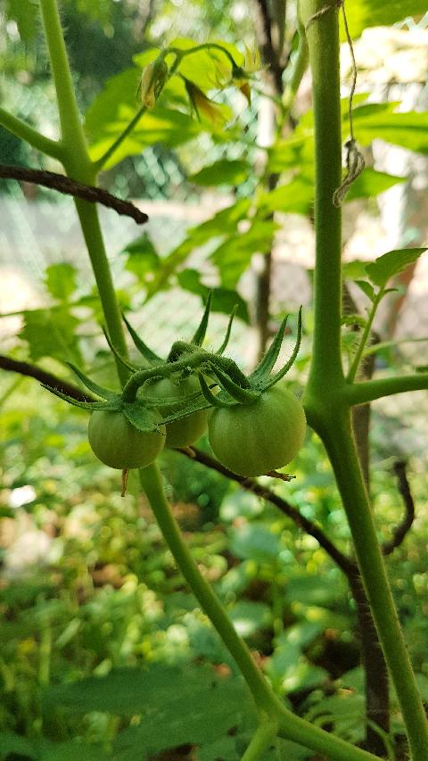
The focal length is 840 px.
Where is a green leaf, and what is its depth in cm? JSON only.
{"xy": [159, 706], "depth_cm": 33.7}
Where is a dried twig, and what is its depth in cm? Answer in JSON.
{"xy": [407, 514], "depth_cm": 35.9}
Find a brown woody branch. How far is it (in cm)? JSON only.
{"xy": [279, 504], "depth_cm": 35.8}
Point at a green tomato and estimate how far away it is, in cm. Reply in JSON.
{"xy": [259, 433], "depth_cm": 23.8}
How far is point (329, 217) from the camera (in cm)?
27.0
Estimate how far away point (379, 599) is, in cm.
28.2
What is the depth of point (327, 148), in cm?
26.6
